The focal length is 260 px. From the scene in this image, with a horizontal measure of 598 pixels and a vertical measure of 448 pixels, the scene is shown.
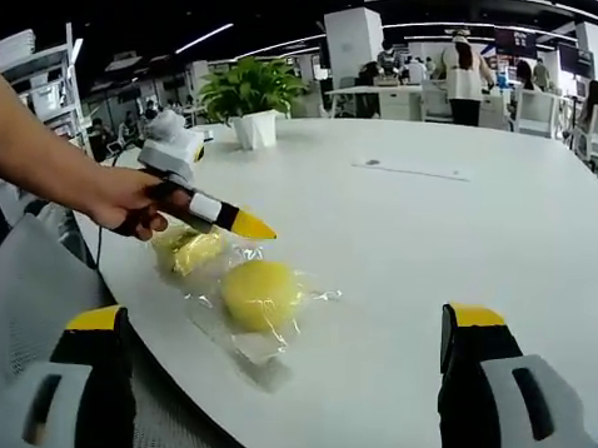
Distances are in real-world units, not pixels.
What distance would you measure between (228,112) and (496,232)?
83.7 centimetres

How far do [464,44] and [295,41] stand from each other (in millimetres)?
4507

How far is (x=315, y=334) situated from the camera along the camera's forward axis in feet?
0.801

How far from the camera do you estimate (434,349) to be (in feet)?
0.661

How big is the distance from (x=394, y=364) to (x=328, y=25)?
6.228 metres

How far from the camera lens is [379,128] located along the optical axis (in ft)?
3.091

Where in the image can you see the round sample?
(257, 292)

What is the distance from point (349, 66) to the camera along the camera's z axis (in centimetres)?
484.2

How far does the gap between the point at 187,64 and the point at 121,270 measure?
6.625 metres

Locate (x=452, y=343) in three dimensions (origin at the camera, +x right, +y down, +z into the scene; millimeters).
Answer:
(57, 46, 79)

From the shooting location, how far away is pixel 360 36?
4405 mm

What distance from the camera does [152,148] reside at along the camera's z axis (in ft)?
0.833

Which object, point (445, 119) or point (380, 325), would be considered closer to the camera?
point (380, 325)

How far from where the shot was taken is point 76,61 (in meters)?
2.963

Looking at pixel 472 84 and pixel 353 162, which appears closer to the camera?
pixel 353 162

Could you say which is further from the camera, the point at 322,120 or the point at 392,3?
the point at 392,3

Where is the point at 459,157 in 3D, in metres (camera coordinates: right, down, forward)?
(0.430, -0.164, 0.590)

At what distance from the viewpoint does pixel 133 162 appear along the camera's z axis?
1.090 metres

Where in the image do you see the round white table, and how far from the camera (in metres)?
[484, 225], 0.336 metres
